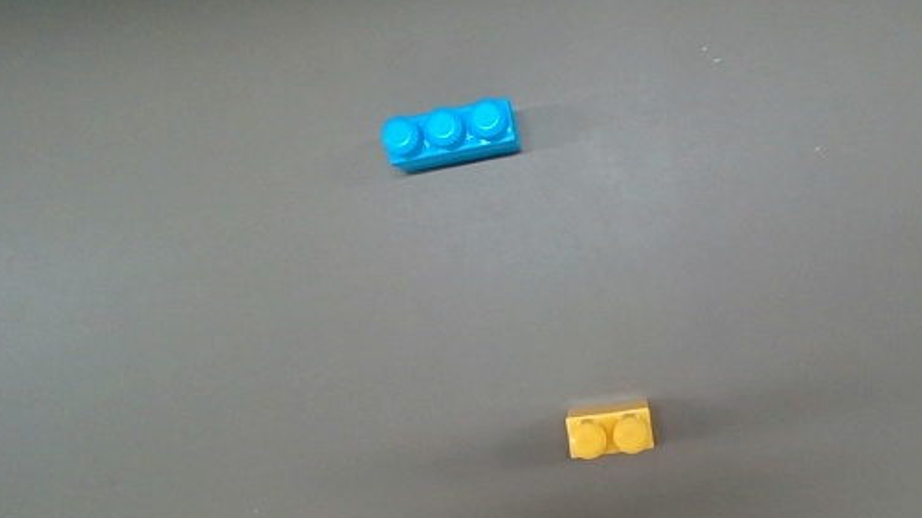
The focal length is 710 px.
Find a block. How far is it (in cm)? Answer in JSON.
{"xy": [447, 136], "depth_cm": 50.8}
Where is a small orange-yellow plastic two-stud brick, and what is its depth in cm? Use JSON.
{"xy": [603, 430], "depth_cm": 51.6}
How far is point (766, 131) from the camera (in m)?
0.54
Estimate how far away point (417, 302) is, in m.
0.56
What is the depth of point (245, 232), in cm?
56.5
